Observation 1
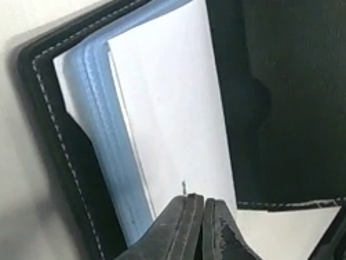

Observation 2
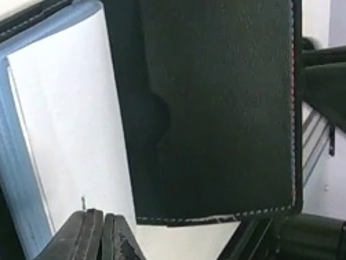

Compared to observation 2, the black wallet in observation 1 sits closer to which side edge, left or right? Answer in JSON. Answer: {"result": "right"}
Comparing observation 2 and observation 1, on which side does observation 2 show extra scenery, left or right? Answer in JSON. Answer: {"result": "right"}
